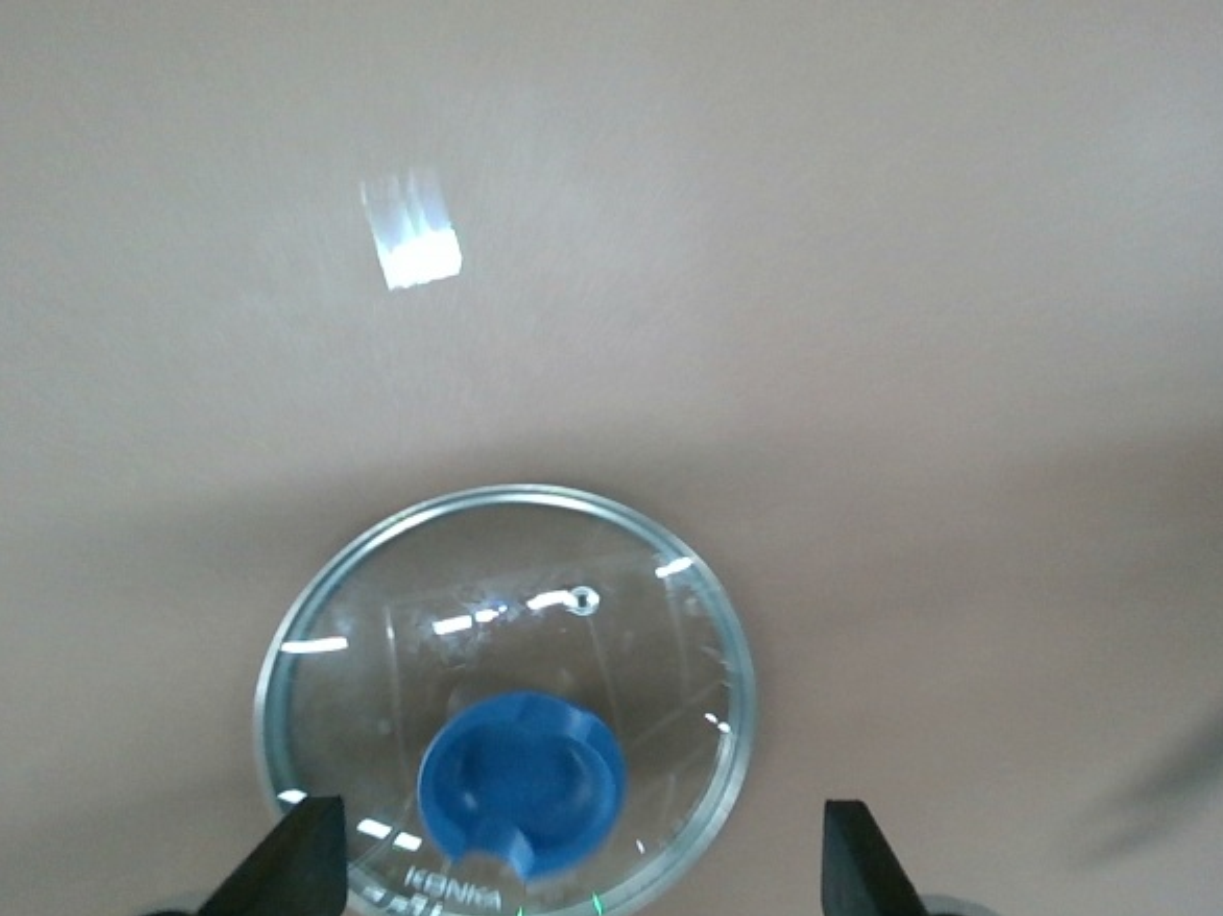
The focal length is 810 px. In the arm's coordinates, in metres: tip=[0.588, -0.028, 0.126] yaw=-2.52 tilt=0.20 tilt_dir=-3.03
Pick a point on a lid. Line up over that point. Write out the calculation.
Lid: at (508, 712)
Where the gripper would land: (546, 618)
Gap right in the image ≈ -0.015 m
Gap up in the image ≈ -0.016 m
Image right, in the arm's axes = (cos(yaw), sin(yaw)) = (cos(-2.52), sin(-2.52)) = (-0.813, -0.582)
Image up, in the arm's axes = (-sin(yaw), cos(yaw)) = (0.582, -0.813)
Move = gap right × image right + gap up × image up = -0.015 × (-0.813, -0.582) + (-0.016) × (0.582, -0.813) = (0.003, 0.022) m
Target = tip + move = (0.588, -0.028) + (0.003, 0.022) = (0.591, -0.006) m
Length of the move = √(0.003² + 0.022²) = 0.022 m
Lined up before moving (within 0.02 m)? 0.022 ≥ 0.02, so no
